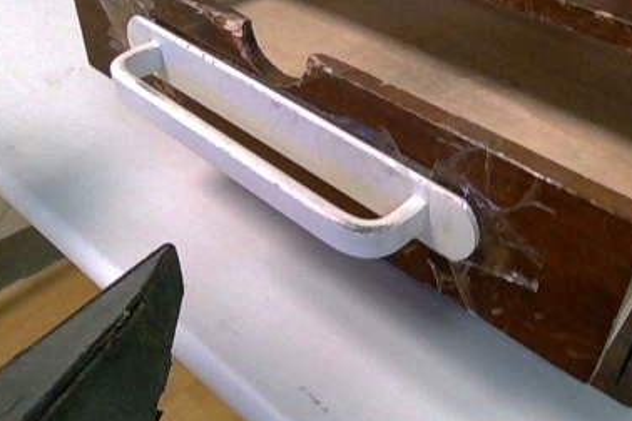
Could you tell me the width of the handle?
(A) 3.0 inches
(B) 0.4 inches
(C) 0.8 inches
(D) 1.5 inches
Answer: (D)
